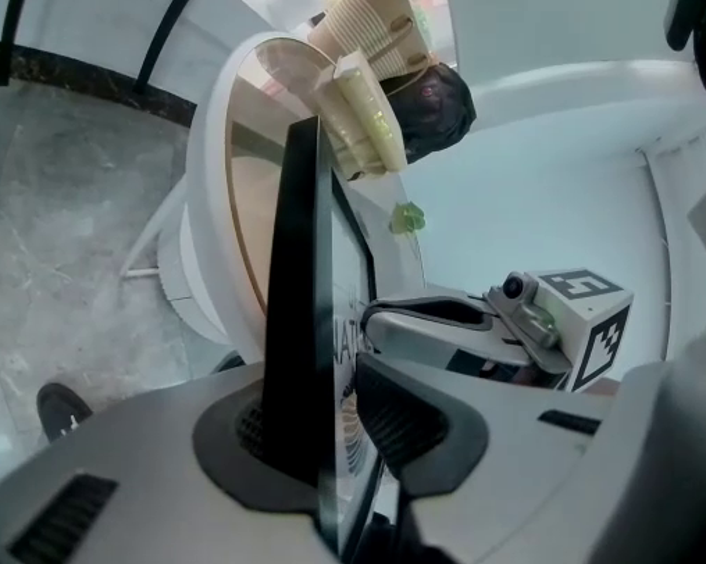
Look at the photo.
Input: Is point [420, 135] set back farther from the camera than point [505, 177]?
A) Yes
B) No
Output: B
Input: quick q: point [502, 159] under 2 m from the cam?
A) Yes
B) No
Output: A
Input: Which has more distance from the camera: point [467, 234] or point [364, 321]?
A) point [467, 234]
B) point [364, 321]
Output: A
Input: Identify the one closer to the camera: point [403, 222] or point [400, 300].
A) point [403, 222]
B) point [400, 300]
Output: B
